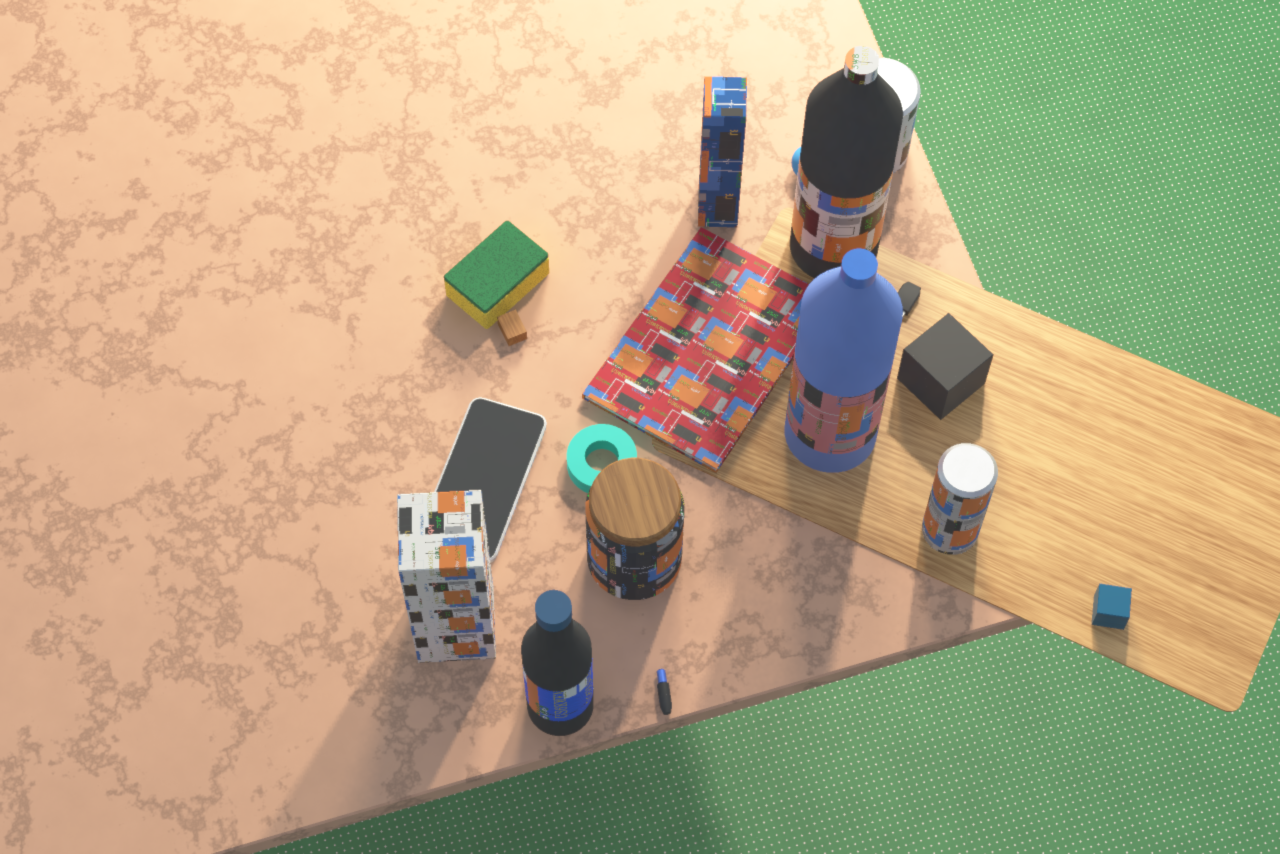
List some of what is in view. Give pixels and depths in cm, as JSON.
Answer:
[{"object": "box", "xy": [446, 575], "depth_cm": 195.7}, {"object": "book", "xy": [703, 350], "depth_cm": 226.2}]

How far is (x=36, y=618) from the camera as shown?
2149mm

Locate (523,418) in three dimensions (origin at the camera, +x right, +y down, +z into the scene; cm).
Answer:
(-11.0, -0.8, 223.4)

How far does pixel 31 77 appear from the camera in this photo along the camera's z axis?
2.415 metres

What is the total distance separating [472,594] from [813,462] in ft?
1.265

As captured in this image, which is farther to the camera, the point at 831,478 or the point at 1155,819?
the point at 1155,819

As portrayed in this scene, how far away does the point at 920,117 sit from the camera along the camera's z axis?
3.479m

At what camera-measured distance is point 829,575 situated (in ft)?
7.129

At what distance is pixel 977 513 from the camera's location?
2.100 m

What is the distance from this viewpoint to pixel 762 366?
7.399 feet

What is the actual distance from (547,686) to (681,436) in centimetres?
33.3

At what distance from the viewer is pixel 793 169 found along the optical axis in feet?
7.709

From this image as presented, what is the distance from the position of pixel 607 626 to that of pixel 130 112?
0.743 m

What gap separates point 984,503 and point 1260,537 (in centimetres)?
29.2

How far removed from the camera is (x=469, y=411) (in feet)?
7.340

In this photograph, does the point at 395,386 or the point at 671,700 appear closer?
the point at 671,700

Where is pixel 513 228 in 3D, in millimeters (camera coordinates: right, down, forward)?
(-123, -193, 2294)

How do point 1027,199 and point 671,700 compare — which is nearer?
point 671,700
